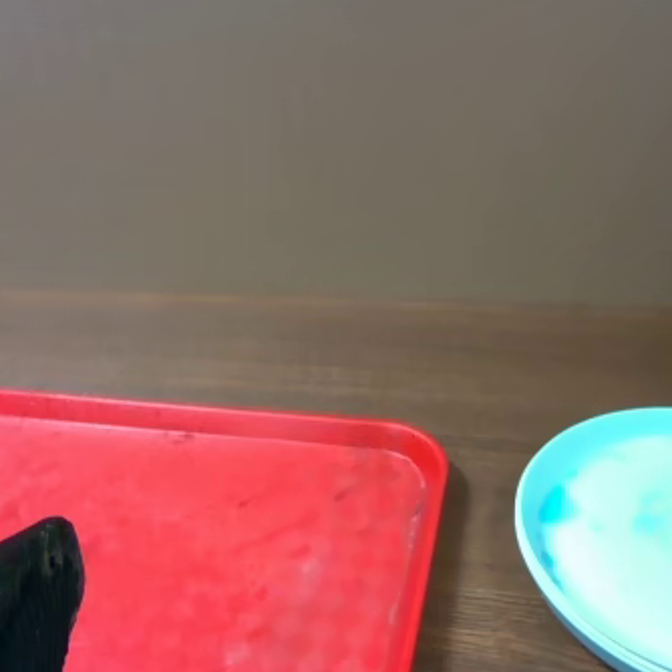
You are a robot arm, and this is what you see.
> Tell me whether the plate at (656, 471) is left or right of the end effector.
Right
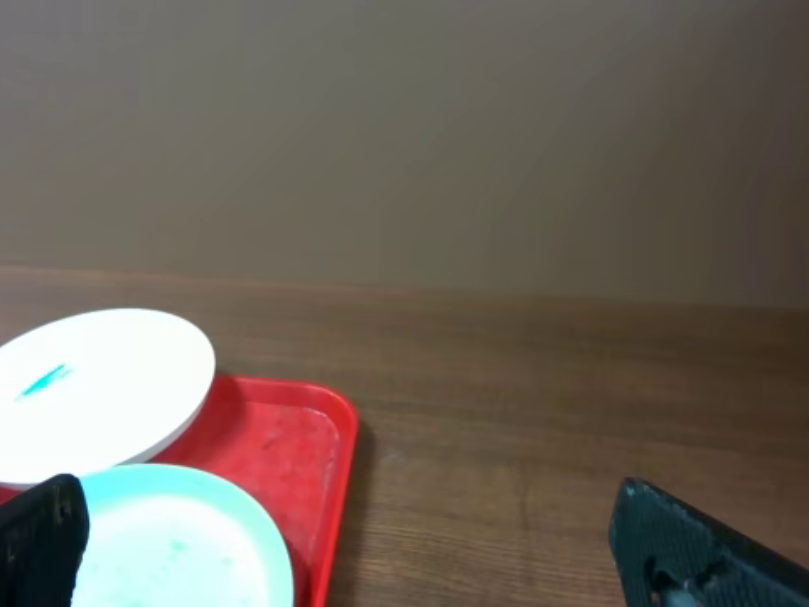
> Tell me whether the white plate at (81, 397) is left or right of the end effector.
Left
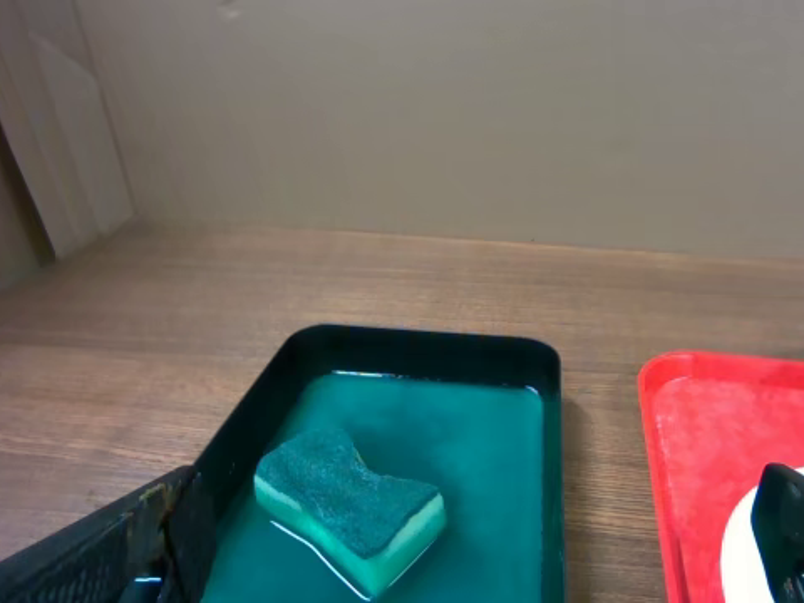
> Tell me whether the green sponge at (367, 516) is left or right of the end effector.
Left
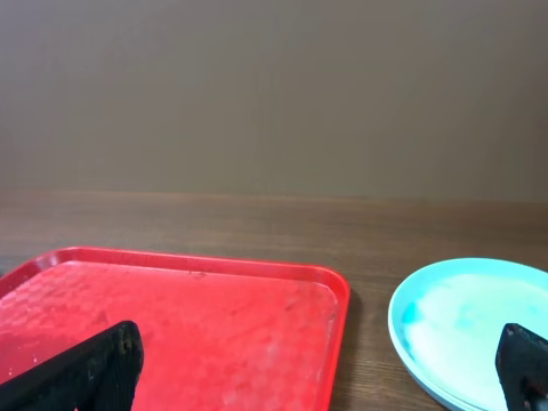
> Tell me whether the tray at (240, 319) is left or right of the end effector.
Left
